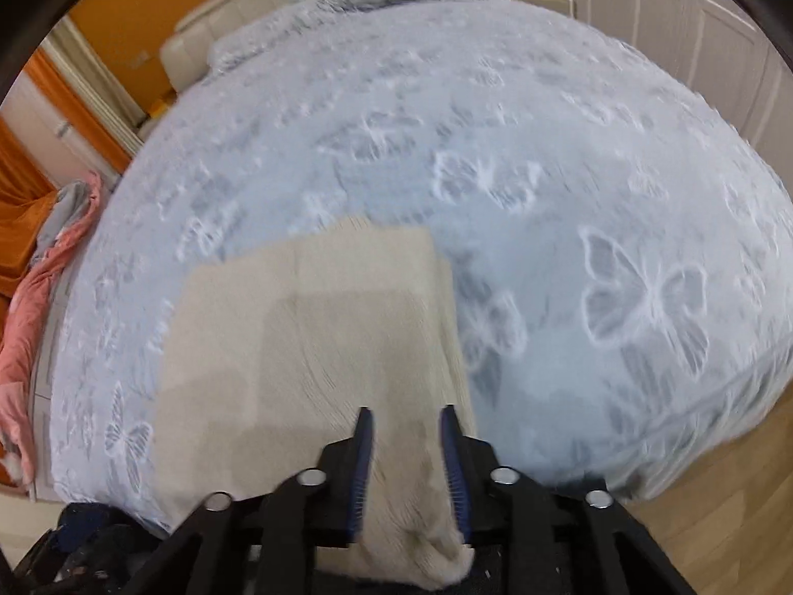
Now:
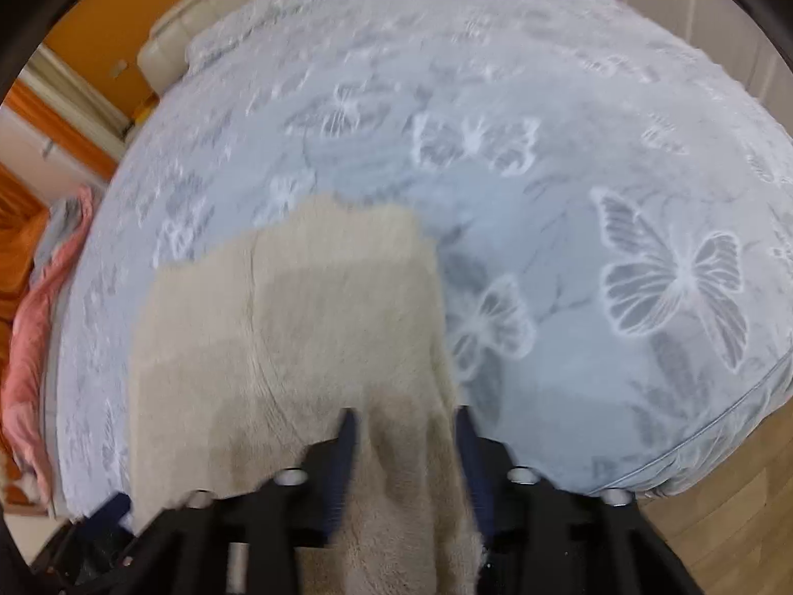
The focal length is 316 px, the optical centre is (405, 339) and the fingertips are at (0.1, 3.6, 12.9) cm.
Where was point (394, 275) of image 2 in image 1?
[417, 292]
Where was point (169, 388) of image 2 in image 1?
[201, 376]
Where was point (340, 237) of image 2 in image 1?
[373, 254]
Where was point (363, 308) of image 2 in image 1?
[390, 318]
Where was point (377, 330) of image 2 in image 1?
[402, 336]
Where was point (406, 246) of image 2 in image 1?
[428, 267]
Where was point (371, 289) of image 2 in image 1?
[398, 303]
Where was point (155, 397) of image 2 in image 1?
[183, 384]
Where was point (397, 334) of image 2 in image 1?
[417, 340]
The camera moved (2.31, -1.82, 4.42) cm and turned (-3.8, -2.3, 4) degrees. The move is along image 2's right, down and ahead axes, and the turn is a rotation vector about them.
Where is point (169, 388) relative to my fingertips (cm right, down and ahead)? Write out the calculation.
Same point in image 1: (201, 376)
Lens distortion: too large to triangulate
Depth by eye ≈ 15.3 cm
Right of the camera ≈ -14.5 cm
Down from the camera ≈ 3.0 cm
Offset = (right, down, depth) - fingertips = (-14.5, 3.0, 15.3) - (0.1, 3.6, 12.9) = (-14.6, -0.6, 2.4) cm
If I closed now, would that point be between the fingertips? no
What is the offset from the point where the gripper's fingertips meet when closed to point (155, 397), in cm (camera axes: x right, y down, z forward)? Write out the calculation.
Same point in image 1: (183, 384)
Lens distortion: too large to triangulate
Depth by eye ≈ 15.4 cm
Right of the camera ≈ -16.2 cm
Down from the camera ≈ 3.7 cm
Offset = (right, down, depth) - fingertips = (-16.2, 3.7, 15.4) - (0.1, 3.6, 12.9) = (-16.3, 0.1, 2.5) cm
If I closed now, would that point be between the fingertips? no
